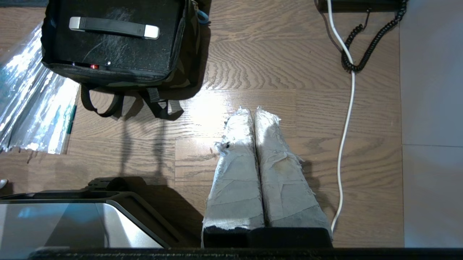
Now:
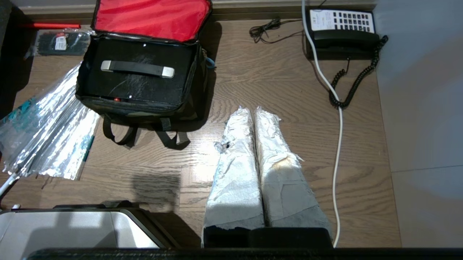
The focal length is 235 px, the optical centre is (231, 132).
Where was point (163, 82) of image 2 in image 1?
[147, 45]
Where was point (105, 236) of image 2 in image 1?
[93, 229]
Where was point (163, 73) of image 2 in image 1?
[146, 34]
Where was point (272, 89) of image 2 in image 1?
[276, 49]
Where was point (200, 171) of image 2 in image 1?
[196, 143]
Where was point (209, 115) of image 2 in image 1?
[204, 80]
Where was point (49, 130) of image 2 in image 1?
[23, 100]
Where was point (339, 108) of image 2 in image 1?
[352, 72]
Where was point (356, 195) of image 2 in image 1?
[362, 168]
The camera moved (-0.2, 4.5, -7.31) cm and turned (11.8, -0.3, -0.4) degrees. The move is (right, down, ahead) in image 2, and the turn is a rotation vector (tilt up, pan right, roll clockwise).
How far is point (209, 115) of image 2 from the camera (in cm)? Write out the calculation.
In image 1: (204, 80)
Lens distortion: small
Without the rotation = (204, 80) rotated by (-11.8, 0.3, 0.4) degrees = (206, 129)
Parallax in y = 129 - 115 = 14 px
Pixels from centre = 129 - 132 = -3 px
Depth = (focal length × move down - pixels from centre × move ahead) / parallax = (235 × 4.5 - (-3) × (-7.31)) / 14 = (1057.5 - 21.93) / 14 = 1035.57 / 14 = 74.0 cm
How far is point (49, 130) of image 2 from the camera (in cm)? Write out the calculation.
In image 1: (23, 100)
Lens distortion: small
Without the rotation = (23, 100) rotated by (-11.8, 0.3, 0.4) degrees = (27, 147)
Parallax in x = 27 - 49 = -22 px
Pixels from centre = 27 - 231 = -204 px
Depth = (focal length × move right - pixels from centre × move ahead) / parallax = (235 × (-0.2) - (-204) × (-7.31)) / (-22) = (-47 - 1491.24) / (-22) = -1538.24 / (-22) = 69.9 cm
